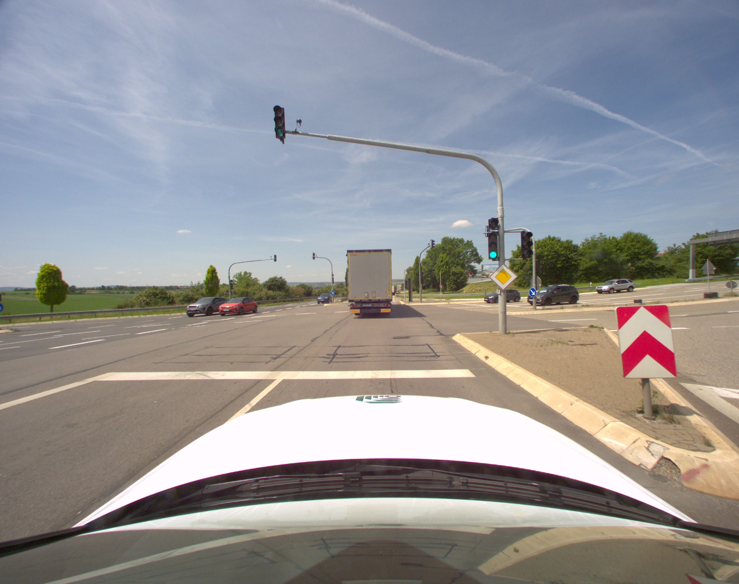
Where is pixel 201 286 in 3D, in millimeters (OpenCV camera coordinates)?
(-28781, -685, 45912)

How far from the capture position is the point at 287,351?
294 inches

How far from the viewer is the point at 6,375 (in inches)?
217

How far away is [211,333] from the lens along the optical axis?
1099 centimetres

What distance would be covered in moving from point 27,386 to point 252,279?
75.0m

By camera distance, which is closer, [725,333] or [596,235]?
[725,333]

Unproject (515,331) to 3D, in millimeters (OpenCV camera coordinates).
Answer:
(4719, 1346, 9261)

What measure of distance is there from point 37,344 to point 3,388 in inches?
315

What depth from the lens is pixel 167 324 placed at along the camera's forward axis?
1744 cm

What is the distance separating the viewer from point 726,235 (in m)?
41.9

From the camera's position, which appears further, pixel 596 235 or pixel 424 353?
pixel 596 235

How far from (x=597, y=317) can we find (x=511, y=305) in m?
11.4

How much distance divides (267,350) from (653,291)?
45.3 m

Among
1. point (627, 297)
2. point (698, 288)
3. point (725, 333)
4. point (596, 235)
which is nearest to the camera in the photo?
point (725, 333)

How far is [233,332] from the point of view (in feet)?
37.4

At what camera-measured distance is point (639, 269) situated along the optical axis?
48.9 m

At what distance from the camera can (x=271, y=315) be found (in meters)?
20.8

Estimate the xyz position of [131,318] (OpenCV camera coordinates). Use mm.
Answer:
(-24478, 2790, 27786)

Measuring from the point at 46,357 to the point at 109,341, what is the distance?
9.27 feet

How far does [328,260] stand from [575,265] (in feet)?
146

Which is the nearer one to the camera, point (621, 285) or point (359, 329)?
point (359, 329)

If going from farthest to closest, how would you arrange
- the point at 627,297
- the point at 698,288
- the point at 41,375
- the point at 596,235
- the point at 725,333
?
the point at 596,235 → the point at 698,288 → the point at 627,297 → the point at 725,333 → the point at 41,375

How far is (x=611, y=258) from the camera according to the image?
47841 millimetres
